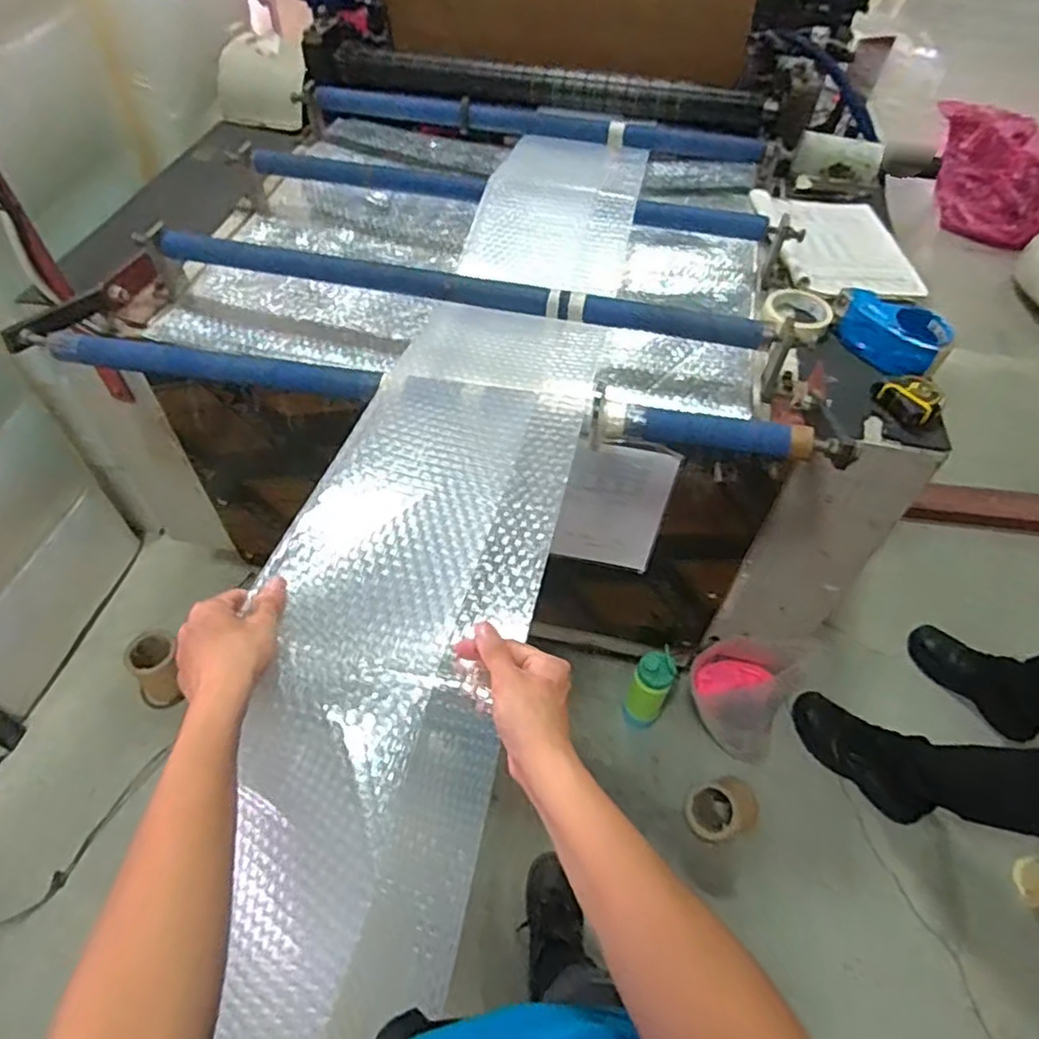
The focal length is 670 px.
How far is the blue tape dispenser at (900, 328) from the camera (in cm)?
93.5
